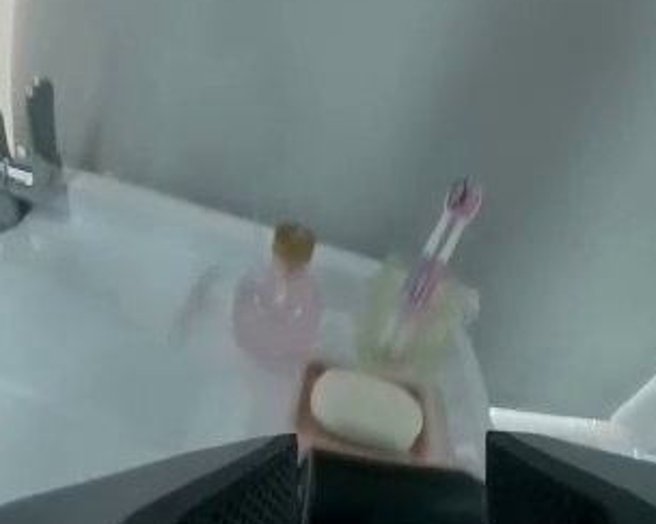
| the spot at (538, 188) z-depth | 400 mm |
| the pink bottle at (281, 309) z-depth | 264 mm |
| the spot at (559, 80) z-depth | 319 mm |
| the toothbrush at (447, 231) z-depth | 278 mm |
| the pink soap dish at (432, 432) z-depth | 246 mm |
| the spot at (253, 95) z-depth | 387 mm |
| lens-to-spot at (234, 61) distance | 368 mm |
